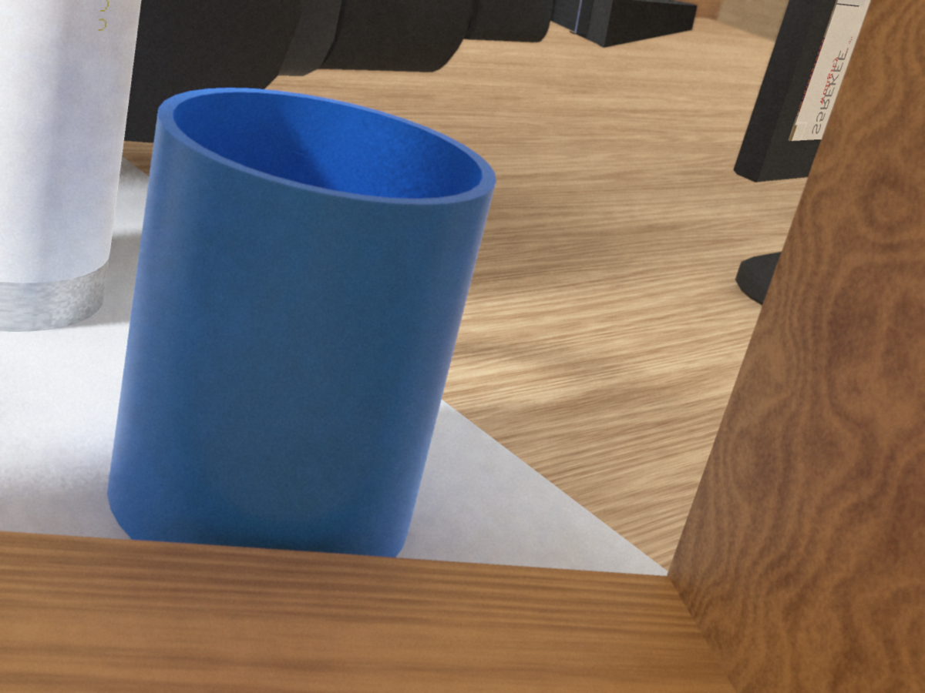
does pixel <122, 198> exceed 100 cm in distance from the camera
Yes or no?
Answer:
No
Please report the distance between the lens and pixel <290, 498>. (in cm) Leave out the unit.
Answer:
26.1
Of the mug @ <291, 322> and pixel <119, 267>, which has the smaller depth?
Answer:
mug @ <291, 322>
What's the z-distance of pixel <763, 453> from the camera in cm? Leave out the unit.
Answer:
25.1
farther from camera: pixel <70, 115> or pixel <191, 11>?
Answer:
pixel <191, 11>
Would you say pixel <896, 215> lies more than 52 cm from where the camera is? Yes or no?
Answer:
No
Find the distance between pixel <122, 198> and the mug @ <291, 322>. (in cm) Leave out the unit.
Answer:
24.3
